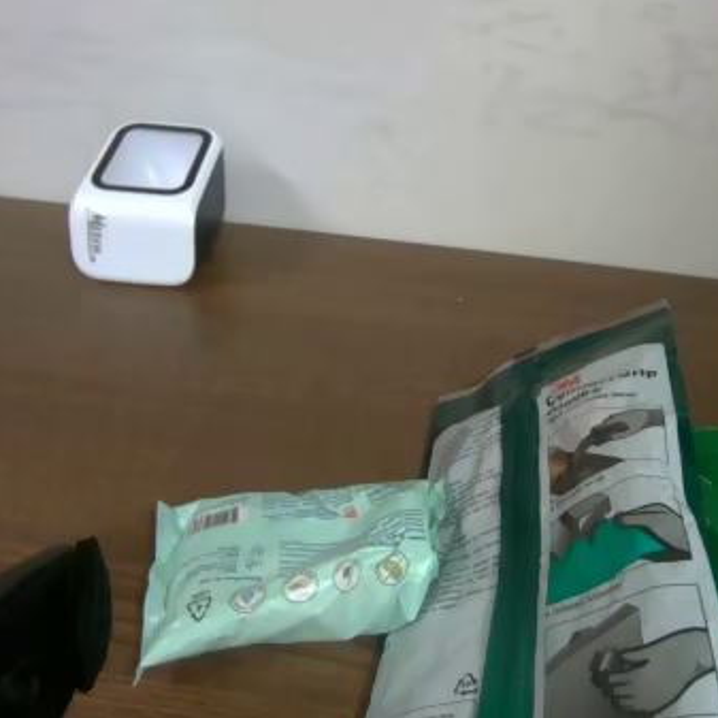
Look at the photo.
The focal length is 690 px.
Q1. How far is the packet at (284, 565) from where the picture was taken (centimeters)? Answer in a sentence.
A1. Along the camera's viewing axis, the packet at (284, 565) is 26.6 centimeters out.

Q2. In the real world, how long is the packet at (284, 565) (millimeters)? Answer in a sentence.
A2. Measured along its longest side, the packet at (284, 565) is about 114 millimeters.

